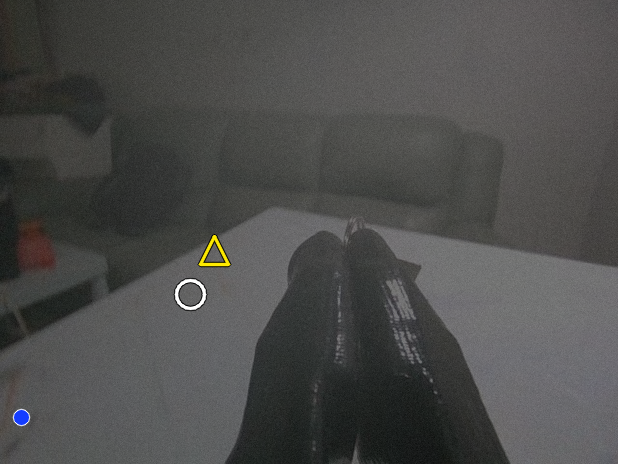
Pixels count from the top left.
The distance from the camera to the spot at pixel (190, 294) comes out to 49 cm.
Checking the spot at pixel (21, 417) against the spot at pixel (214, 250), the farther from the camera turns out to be the spot at pixel (214, 250).
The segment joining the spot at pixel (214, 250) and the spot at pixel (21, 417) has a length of 36 cm.
